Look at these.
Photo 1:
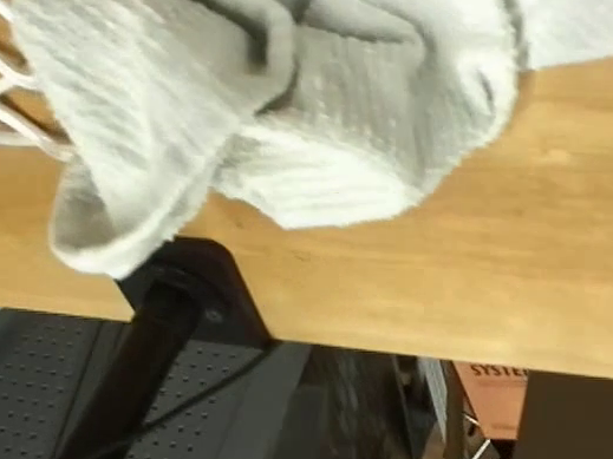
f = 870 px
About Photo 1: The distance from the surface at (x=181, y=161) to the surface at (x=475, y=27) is four inches.
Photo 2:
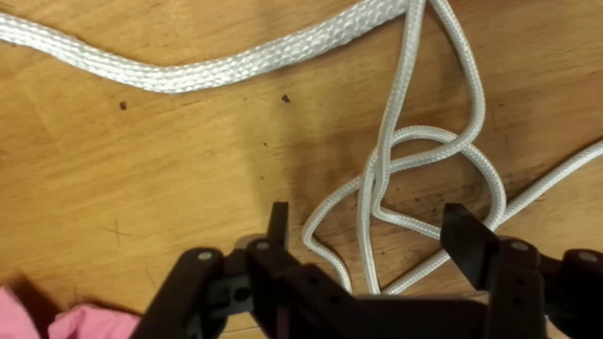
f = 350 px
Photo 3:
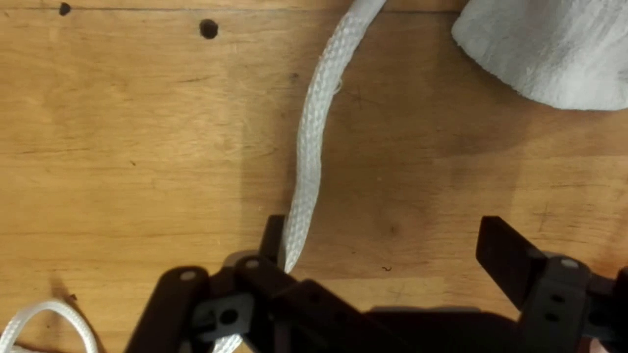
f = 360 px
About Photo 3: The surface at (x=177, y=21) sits seven inches from the camera.
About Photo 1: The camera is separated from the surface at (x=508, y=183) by fourteen inches.
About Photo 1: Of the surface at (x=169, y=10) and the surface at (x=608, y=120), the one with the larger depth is the surface at (x=608, y=120).
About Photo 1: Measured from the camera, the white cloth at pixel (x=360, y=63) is eleven inches away.
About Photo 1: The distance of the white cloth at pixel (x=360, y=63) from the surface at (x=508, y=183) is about four inches.
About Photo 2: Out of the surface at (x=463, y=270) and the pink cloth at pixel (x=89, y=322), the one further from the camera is the pink cloth at pixel (x=89, y=322).
